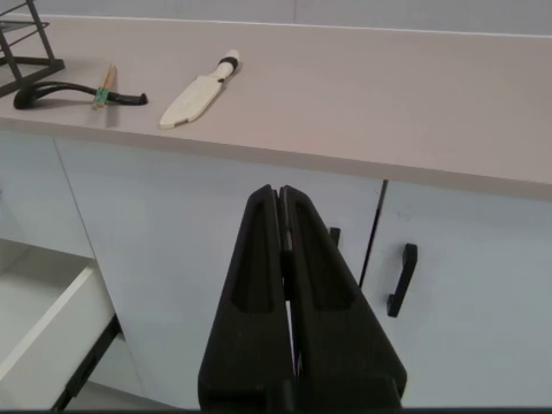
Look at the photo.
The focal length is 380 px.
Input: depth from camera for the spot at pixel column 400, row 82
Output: Around 54.9 centimetres.
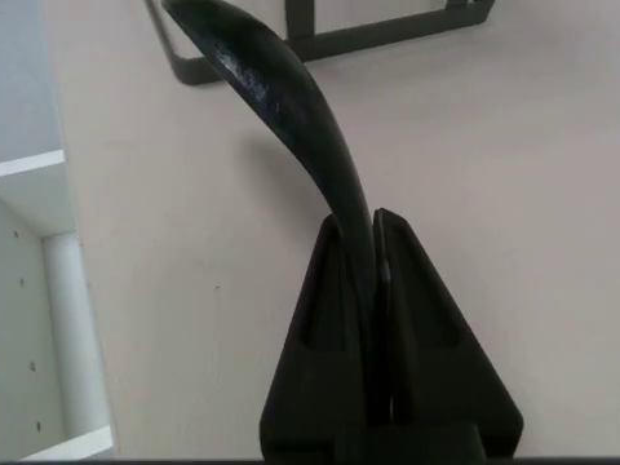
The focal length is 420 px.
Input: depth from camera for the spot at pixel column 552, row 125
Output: Around 15.3 centimetres.
